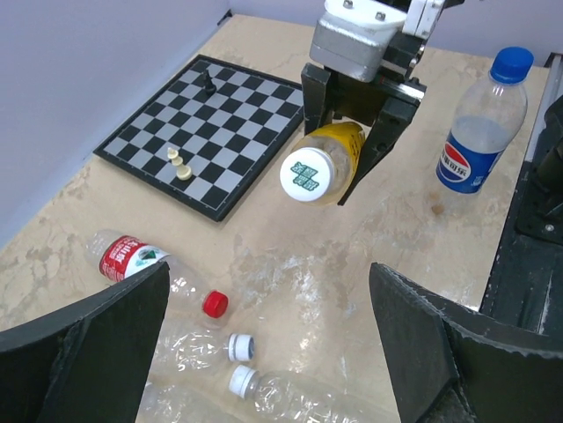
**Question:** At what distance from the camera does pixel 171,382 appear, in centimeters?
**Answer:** Approximately 40.3 centimeters

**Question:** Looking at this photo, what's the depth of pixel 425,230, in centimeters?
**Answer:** Approximately 48.1 centimeters

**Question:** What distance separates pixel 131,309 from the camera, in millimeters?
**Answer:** Approximately 110 millimeters

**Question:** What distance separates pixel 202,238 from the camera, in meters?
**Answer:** Approximately 0.526 meters

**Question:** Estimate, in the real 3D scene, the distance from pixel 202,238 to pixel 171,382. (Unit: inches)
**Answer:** Approximately 8.0 inches

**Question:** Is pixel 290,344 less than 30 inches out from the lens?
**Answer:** Yes

